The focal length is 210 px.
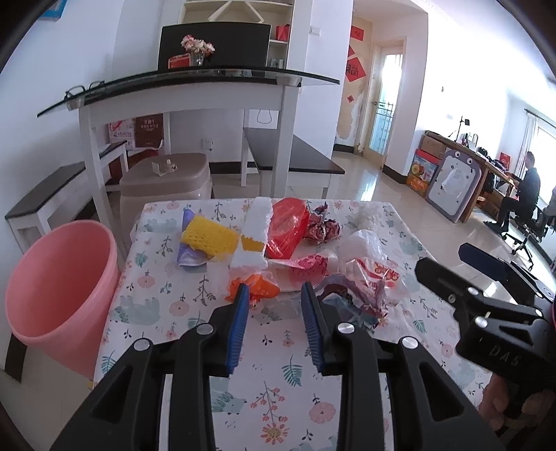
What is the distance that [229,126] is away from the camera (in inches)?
60.89

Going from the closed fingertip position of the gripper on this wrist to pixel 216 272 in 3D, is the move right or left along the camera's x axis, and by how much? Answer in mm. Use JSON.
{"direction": "left", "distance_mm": 60}

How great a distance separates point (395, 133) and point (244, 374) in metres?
2.825

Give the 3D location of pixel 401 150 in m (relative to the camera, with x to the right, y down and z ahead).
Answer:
(1.489, -1.020, 2.102)

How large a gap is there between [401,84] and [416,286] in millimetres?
2720

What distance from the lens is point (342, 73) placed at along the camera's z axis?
1.395m

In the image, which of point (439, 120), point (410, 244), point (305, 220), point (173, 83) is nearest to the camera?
point (305, 220)

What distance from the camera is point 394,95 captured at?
221.1 centimetres

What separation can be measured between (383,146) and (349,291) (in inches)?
124.74

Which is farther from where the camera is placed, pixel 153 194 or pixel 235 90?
pixel 153 194

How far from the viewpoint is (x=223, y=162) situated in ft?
5.612

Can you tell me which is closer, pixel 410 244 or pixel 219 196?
pixel 410 244

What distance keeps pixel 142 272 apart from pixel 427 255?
45.3cm

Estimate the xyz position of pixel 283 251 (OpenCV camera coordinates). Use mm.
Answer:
(9, 21, 291)

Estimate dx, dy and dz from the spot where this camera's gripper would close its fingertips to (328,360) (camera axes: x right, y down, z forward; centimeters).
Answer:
(1.8, 0.9, -6.7)

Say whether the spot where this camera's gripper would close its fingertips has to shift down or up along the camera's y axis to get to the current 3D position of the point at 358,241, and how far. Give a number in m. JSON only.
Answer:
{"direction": "up", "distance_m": 0.027}

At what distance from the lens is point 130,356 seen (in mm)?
53

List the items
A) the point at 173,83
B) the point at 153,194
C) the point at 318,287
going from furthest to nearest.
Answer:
the point at 153,194 → the point at 173,83 → the point at 318,287

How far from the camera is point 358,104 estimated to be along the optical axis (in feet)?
8.676

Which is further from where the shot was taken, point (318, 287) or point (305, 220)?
point (305, 220)

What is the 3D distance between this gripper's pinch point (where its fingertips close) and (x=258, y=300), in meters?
0.111

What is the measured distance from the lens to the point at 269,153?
0.797 meters

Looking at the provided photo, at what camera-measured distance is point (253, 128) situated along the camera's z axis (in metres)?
1.304

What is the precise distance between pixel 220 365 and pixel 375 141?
344.6 cm

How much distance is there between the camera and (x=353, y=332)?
0.236 feet

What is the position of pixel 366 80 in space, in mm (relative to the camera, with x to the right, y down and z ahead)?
(1345, -2336, 2382)

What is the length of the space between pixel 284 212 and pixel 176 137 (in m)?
1.644
